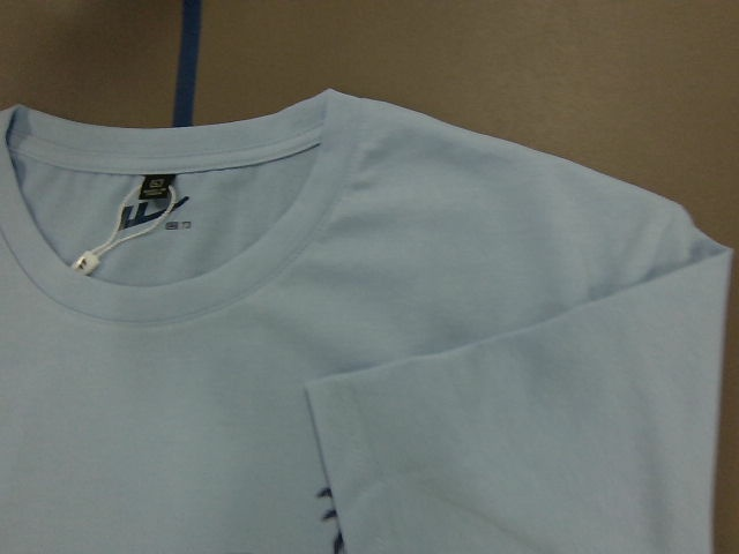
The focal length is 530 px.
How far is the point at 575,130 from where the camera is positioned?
0.24 metres

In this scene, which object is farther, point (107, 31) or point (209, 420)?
point (107, 31)

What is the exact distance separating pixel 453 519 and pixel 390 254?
0.367 ft

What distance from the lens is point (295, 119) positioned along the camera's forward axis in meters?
0.26

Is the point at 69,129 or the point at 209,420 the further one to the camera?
the point at 69,129

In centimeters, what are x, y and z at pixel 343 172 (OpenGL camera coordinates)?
(-1.3, 4.8, -25.0)

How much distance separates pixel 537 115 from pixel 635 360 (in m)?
0.12

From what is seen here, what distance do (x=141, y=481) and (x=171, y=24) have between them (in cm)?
22.5

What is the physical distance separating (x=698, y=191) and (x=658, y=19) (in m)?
0.09

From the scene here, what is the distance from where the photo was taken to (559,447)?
8.30 inches

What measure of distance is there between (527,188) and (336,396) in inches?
4.85

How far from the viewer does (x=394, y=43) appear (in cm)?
26.4

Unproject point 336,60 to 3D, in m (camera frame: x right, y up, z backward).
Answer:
(-0.017, 0.107, -0.265)

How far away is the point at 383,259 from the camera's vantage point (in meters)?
0.24

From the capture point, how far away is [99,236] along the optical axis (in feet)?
0.84

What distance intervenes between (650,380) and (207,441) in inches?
7.24

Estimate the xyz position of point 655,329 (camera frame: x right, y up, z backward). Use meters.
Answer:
(0.114, -0.022, -0.214)

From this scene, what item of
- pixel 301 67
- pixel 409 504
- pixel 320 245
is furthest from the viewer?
pixel 301 67

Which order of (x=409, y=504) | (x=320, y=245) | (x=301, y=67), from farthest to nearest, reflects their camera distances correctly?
(x=301, y=67)
(x=320, y=245)
(x=409, y=504)

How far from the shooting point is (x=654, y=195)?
0.23 m

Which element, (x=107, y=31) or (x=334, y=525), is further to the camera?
(x=107, y=31)

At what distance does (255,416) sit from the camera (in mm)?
229

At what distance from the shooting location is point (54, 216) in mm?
260
